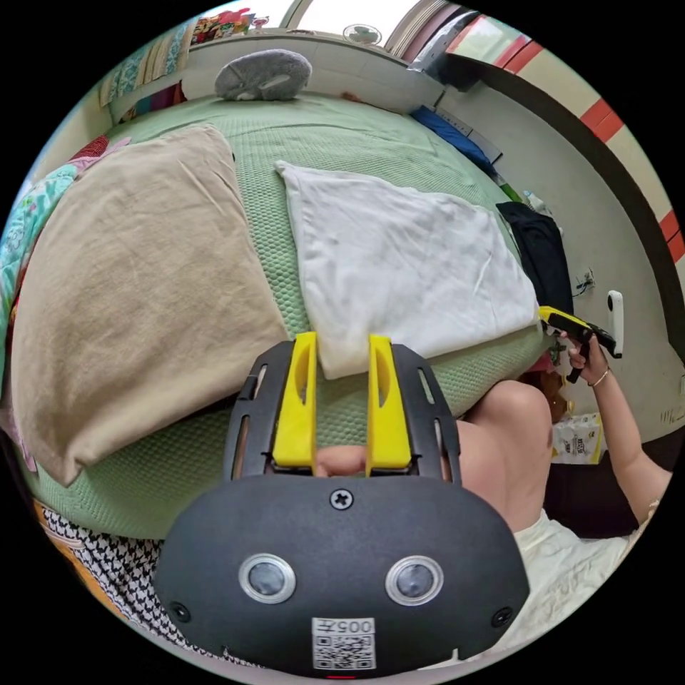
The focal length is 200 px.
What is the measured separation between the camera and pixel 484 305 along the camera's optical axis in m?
0.296

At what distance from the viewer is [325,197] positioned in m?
0.245

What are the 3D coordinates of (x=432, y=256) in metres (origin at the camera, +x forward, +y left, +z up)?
(0.288, -0.138, 0.144)

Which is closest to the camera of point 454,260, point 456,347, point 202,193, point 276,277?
point 202,193

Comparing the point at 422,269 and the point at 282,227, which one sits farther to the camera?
the point at 422,269

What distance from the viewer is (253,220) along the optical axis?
0.209 metres

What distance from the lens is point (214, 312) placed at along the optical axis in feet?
0.413

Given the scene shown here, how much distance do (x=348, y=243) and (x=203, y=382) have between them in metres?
0.225

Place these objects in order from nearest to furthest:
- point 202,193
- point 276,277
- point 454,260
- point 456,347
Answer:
point 202,193 < point 276,277 < point 456,347 < point 454,260

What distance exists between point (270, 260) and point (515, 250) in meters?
0.660

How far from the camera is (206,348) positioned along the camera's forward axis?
11.9cm

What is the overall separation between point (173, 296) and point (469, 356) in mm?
341

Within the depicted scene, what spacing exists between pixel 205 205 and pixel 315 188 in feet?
0.591

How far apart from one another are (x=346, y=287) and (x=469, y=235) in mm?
330

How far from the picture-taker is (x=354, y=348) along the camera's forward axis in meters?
0.212

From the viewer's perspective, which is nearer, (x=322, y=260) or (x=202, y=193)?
(x=202, y=193)

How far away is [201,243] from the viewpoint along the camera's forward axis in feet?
0.407

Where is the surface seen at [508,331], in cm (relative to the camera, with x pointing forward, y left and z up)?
(30.4, -30.6, 2.7)

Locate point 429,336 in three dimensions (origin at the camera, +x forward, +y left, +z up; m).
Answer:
(0.244, -0.106, 0.012)

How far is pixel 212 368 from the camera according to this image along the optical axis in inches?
4.67

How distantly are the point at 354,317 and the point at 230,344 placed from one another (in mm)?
133

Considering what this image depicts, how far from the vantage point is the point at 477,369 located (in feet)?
0.855

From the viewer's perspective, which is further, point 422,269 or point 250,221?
point 422,269
